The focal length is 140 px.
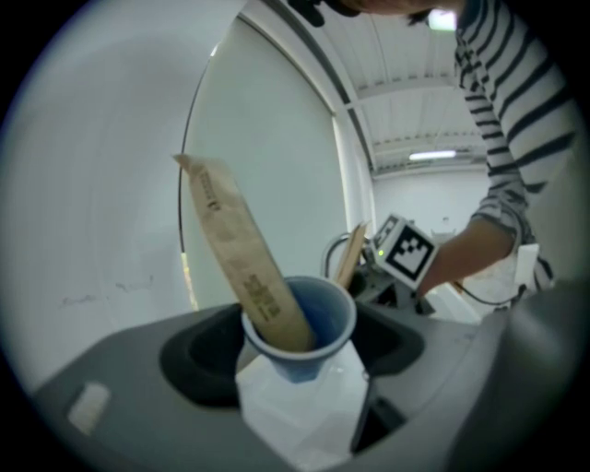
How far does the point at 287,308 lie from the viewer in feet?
0.284

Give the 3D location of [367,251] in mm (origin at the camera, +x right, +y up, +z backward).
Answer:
(112, -25, -203)

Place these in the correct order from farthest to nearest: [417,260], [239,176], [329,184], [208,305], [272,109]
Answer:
[329,184] > [272,109] > [239,176] > [208,305] > [417,260]

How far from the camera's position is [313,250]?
0.815 m

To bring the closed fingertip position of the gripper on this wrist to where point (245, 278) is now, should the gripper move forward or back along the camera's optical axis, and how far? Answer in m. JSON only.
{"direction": "back", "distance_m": 0.031}

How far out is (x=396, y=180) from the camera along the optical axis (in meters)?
3.327

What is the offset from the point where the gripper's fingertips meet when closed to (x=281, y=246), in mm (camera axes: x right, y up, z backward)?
(-66, 7, -465)

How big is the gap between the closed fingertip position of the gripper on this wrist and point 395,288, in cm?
11.9

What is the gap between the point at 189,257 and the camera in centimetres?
26.9

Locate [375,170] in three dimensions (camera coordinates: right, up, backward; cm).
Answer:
(229.7, 188.6, -345.5)

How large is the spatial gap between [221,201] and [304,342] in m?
0.113

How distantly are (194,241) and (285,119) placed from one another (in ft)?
2.571

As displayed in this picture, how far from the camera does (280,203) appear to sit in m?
0.588

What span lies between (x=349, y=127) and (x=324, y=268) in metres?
2.065

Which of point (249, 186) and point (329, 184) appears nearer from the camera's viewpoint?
point (249, 186)

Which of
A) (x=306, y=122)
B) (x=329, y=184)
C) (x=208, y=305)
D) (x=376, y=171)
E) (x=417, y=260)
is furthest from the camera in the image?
(x=376, y=171)

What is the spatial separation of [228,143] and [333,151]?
4.240ft

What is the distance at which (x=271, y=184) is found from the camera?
544mm

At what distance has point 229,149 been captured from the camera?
0.375 metres

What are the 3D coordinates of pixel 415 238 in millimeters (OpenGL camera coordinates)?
(140, -3, -133)

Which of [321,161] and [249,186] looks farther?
[321,161]

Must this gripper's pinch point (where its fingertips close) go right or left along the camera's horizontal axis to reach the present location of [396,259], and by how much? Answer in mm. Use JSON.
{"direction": "right", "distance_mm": 107}

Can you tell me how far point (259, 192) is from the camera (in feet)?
1.599

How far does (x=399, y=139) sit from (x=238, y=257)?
12.685 ft

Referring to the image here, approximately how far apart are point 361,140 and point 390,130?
2.084 ft

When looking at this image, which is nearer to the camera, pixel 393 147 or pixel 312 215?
pixel 312 215

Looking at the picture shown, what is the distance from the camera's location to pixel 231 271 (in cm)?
7.7
